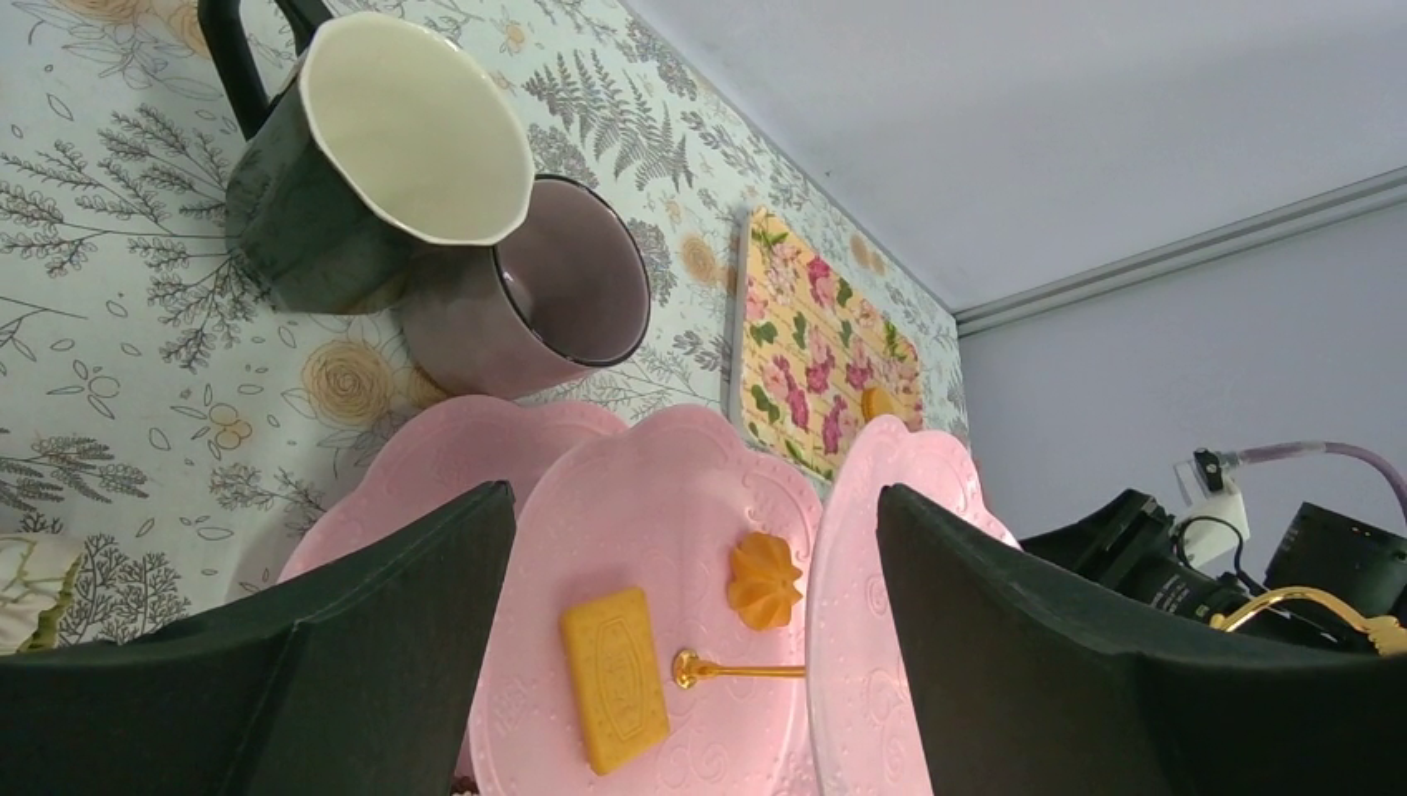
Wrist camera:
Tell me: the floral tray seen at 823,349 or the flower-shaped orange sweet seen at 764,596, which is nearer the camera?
flower-shaped orange sweet
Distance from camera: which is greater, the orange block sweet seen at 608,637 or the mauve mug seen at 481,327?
mauve mug
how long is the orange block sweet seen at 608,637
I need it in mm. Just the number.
56
